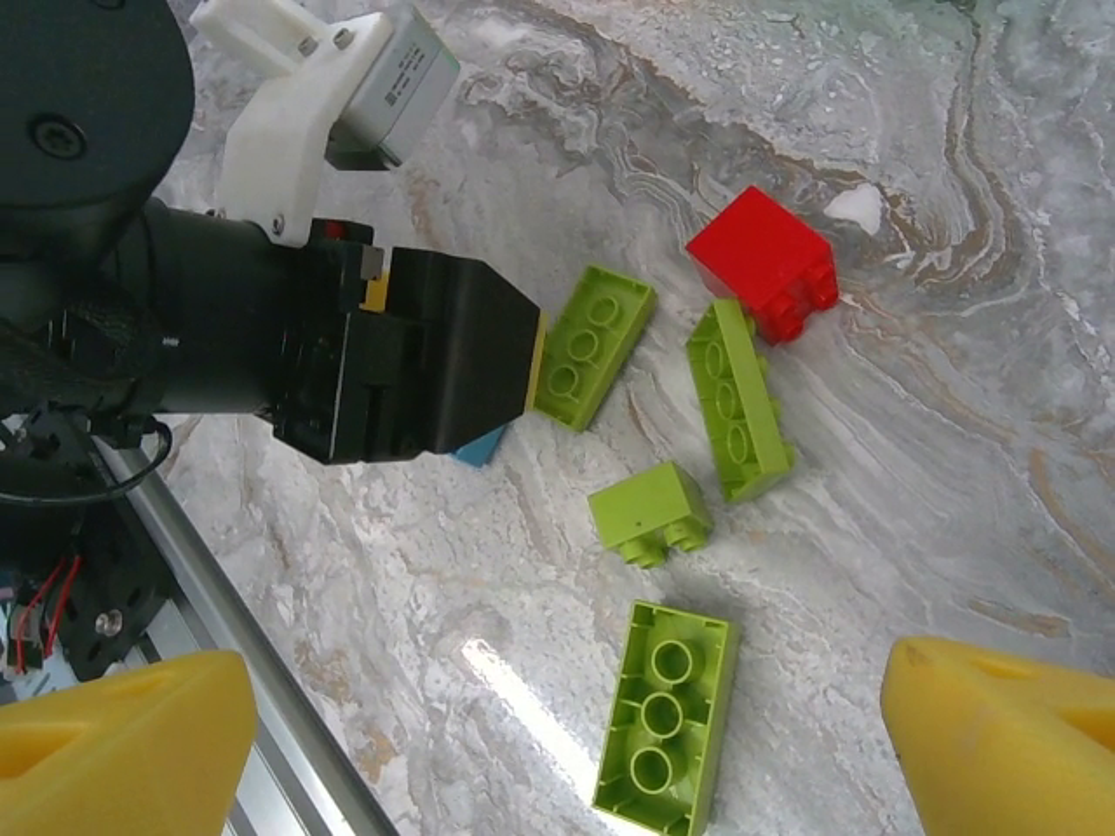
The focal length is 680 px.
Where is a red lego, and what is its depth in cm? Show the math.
Location: (756, 253)
Edges: (715, 218), (818, 309)
Size in the image = √((818 − 715)² + (309 − 218)²) = 137 px
True size ≈ 4.9 cm
Depth = focal length × true size / size in the image = 680 × 4.9 / 137 = 24.3 cm
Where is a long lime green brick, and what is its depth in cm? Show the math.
Location: (655, 782)
Edges: (614, 710), (722, 732)
Size in the image = √((722 − 614)² + (732 − 710)²) = 110 px
True size ≈ 3.3 cm
Depth = focal length × true size / size in the image = 680 × 3.3 / 110 = 20.4 cm
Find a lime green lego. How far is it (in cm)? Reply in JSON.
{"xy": [652, 512], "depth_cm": 21.7}
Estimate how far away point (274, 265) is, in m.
0.18
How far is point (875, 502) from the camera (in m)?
0.22
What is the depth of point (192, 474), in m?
0.37
